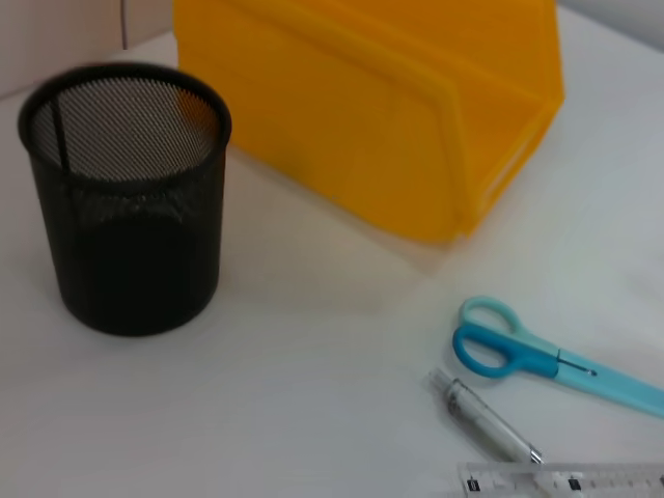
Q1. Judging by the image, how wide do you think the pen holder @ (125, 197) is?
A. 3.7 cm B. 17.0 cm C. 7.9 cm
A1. C. 7.9 cm

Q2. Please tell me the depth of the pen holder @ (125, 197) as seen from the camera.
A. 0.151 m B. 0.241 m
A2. B. 0.241 m

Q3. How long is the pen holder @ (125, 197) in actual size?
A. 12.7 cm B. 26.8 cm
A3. A. 12.7 cm

